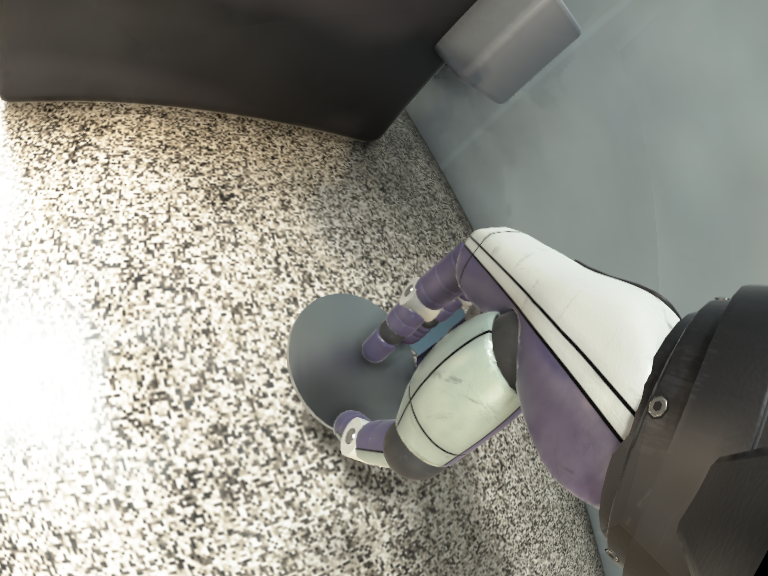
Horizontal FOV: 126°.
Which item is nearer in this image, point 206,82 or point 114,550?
point 114,550

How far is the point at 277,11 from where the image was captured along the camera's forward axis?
0.208 meters

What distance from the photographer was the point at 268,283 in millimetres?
245

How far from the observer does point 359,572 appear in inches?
6.89

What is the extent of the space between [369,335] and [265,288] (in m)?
0.095

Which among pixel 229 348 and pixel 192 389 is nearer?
pixel 192 389

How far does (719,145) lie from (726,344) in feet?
1.235

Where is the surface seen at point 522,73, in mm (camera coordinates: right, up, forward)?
(136, 211, 281)

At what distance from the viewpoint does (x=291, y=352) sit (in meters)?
0.160

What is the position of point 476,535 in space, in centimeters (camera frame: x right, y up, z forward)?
(7.8, -21.0, 23.8)

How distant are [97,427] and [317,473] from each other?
0.137 metres

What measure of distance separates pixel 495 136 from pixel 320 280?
1.044 feet

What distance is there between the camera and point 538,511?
11.46 inches

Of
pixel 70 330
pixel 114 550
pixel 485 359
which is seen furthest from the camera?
pixel 70 330

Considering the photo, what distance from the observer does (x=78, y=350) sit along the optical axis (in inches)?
5.65

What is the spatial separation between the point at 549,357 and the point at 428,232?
0.347 meters

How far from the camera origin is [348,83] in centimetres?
30.7

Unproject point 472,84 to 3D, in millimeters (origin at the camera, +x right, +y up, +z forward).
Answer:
(83, 191, 283)

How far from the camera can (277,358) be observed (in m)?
0.222

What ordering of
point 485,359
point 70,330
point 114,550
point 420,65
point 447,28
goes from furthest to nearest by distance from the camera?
1. point 420,65
2. point 447,28
3. point 70,330
4. point 114,550
5. point 485,359

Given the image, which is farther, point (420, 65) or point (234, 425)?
point (420, 65)

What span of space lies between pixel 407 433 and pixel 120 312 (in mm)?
185

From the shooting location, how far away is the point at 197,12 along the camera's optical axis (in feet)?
0.589
